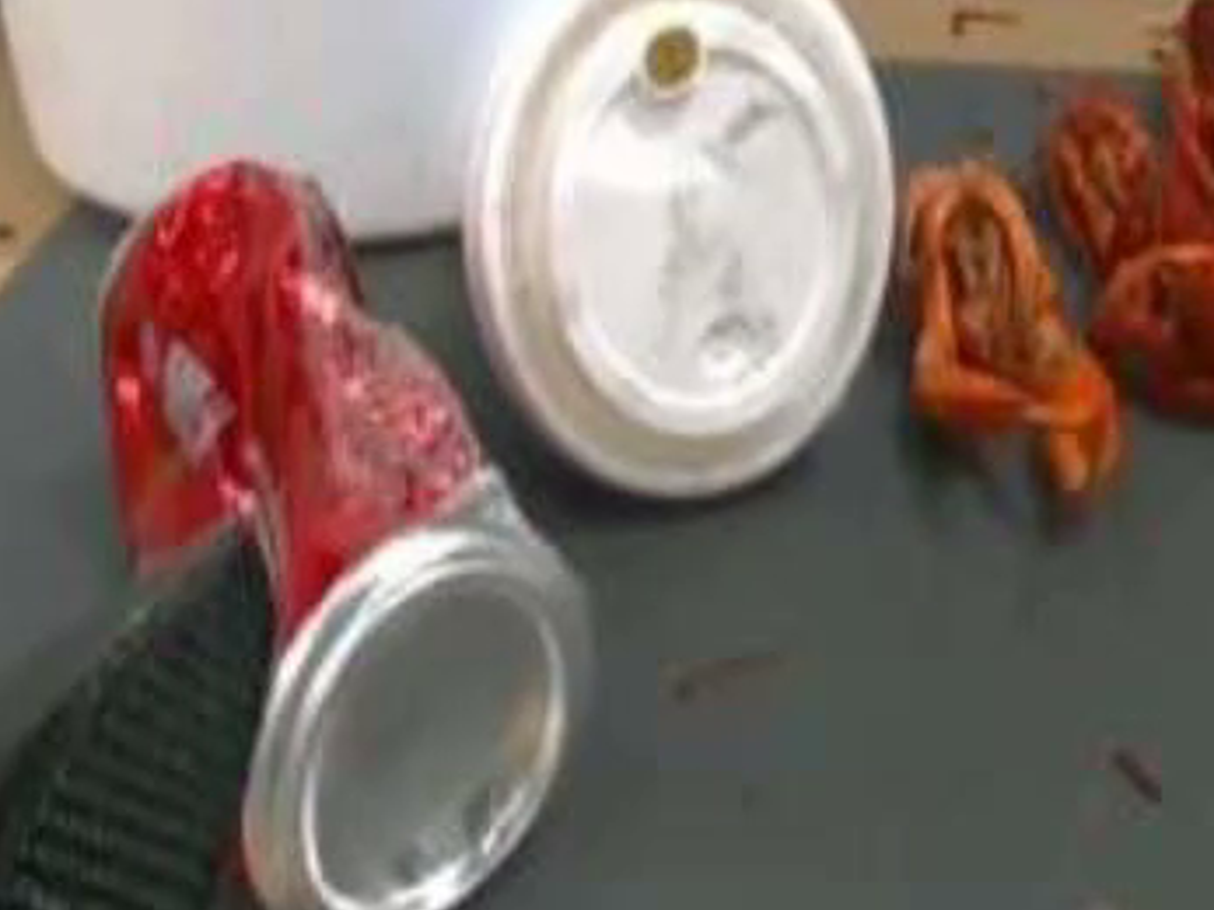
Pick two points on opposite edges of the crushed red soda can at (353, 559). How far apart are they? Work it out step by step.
Physical size ≈ 12.5 cm
Edge pixels: (216, 168), (471, 894)
Apparent size = √((471 - 216)² + (894 - 168)²) = 769 px
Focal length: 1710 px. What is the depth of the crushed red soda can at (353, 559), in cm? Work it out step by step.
Distance from the camera = focal length · physical size / apparent size = 1710 · 12.5 / 769 = 27.8 cm
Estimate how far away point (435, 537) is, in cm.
24.4
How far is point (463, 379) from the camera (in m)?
0.406
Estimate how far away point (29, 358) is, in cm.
40.8
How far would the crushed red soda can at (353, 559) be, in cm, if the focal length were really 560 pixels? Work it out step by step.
Distance from the camera = focal length · physical size / apparent size = 560 · 12.5 / 769 = 9.1 cm
